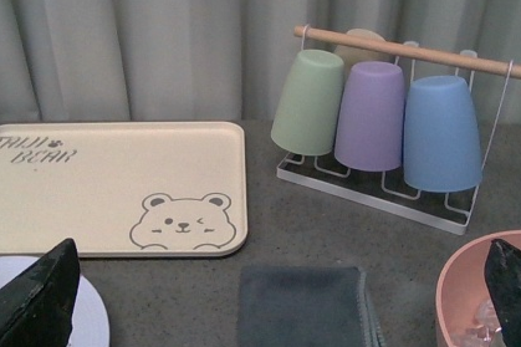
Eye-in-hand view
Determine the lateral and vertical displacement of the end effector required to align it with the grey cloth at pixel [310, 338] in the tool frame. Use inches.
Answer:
right: 2.3 inches; down: 11.4 inches
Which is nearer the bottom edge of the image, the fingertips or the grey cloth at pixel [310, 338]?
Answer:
the grey cloth at pixel [310, 338]
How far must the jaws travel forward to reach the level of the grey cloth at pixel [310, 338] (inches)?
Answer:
about 8.1 inches
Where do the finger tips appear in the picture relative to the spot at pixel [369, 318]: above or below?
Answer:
above
